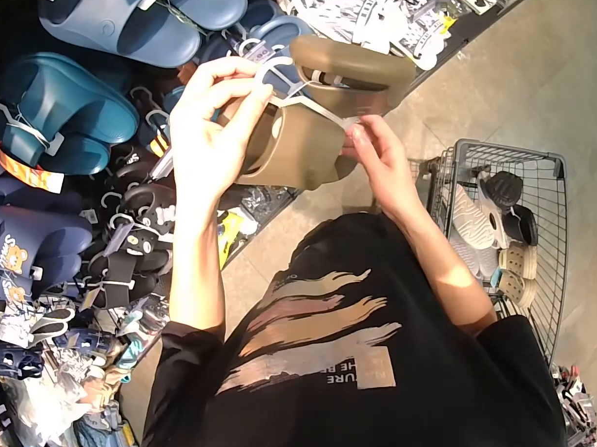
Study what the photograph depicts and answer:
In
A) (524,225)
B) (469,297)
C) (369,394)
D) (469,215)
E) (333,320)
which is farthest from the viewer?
(469,215)

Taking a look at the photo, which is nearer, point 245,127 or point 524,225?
point 245,127

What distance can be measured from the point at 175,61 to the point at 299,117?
259 mm

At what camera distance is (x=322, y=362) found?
25.7 cm

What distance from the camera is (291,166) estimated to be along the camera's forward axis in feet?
1.067

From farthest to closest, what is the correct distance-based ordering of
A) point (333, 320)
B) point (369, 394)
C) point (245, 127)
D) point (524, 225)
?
point (524, 225) → point (333, 320) → point (245, 127) → point (369, 394)

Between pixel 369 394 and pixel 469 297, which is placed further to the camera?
pixel 469 297

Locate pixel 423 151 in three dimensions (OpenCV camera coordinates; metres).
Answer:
(0.620, -0.372, 1.386)

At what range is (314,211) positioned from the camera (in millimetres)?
1578

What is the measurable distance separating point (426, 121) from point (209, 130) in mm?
1388

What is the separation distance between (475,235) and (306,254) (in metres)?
0.618

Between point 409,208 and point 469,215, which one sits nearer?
point 409,208

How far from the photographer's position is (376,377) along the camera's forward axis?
226 mm

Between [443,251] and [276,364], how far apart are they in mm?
248

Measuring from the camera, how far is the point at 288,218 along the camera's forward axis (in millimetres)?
1604

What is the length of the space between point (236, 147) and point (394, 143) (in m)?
0.199

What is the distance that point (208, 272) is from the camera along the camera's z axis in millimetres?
332

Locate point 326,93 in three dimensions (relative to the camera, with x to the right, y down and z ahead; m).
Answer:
(0.027, -0.135, 0.290)

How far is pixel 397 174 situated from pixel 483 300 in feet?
0.717

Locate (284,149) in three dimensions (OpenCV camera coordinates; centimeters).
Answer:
(-1.5, -7.9, 31.3)

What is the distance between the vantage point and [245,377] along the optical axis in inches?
9.97

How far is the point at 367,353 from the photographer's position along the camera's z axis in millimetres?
255

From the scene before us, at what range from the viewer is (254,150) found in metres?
0.339
